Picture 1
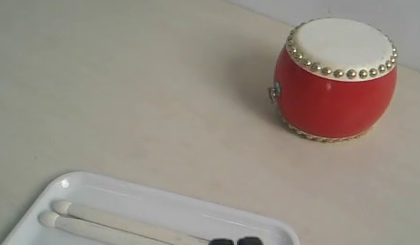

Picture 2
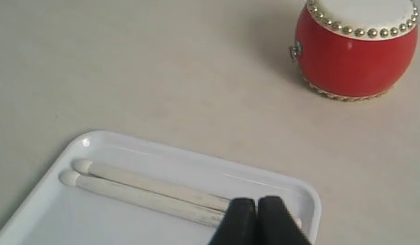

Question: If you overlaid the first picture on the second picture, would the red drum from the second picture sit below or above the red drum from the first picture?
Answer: above

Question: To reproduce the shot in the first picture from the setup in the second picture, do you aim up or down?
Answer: up

